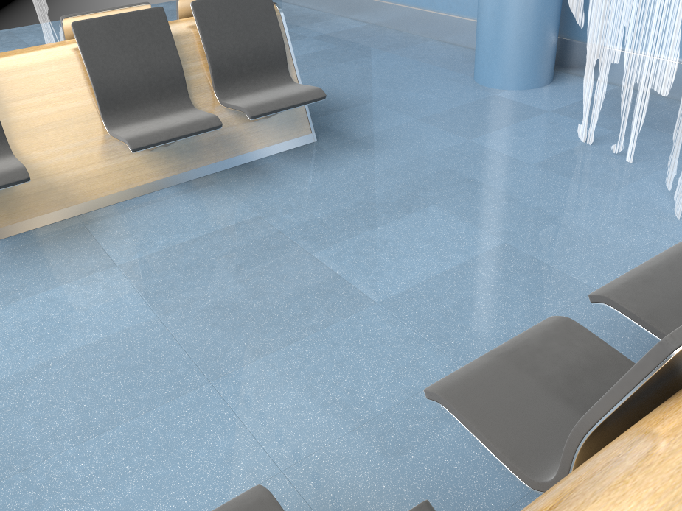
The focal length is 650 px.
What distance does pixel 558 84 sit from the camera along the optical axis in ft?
15.9

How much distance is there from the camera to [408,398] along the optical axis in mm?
2166

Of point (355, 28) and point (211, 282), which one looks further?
point (355, 28)

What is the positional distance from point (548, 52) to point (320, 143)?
1.87m

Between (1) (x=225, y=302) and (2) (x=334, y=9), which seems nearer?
(1) (x=225, y=302)

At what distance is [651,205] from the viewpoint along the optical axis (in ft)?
10.5

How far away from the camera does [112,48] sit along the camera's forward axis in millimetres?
3394

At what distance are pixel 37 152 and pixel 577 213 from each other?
270 centimetres

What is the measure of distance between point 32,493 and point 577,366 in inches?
62.6

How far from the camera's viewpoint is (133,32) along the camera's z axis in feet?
11.3

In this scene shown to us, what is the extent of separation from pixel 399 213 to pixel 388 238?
0.25 m

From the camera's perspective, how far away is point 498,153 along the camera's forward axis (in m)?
3.82

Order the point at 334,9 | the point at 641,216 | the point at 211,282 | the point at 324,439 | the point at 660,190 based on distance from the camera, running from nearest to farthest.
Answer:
the point at 324,439 < the point at 211,282 < the point at 641,216 < the point at 660,190 < the point at 334,9

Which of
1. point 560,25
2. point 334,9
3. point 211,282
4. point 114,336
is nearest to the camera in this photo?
point 114,336

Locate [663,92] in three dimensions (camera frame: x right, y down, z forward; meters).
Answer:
(1.63, -0.82, 3.31)

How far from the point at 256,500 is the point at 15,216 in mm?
2517

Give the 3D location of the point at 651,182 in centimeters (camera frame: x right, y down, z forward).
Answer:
(162, -38, 340)

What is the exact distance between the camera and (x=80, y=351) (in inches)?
97.3

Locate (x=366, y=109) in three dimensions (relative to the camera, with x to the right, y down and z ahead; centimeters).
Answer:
(18, -103, 460)

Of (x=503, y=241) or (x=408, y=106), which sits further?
(x=408, y=106)

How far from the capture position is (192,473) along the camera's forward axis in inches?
76.8

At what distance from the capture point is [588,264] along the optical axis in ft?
9.13

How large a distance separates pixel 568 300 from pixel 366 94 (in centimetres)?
277
